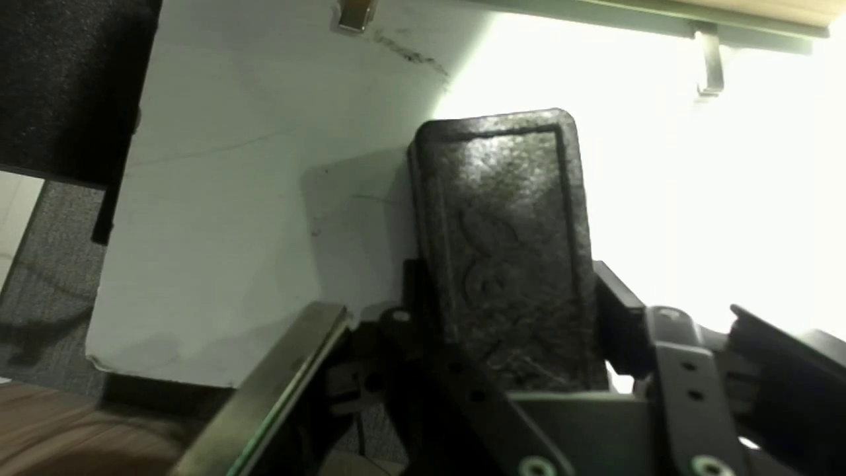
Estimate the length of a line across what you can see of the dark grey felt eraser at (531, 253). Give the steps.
Physical span ≈ 5.0 cm
Opposite edges: (427, 266), (590, 246)
Span in the image = √((590 − 427)² + (266 − 246)²) = 164 px
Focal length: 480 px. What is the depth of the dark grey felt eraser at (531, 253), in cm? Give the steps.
Depth = focal length × physical span ÷ span in the image = 480 × 5.0 ÷ 164 = 14.6 cm
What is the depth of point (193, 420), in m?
1.076
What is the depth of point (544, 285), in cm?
14.6
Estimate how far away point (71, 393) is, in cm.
107.2
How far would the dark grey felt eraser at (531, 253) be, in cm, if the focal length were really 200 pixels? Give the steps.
Depth = focal length × physical span ÷ span in the image = 200 × 5.0 ÷ 164 = 6.1 cm
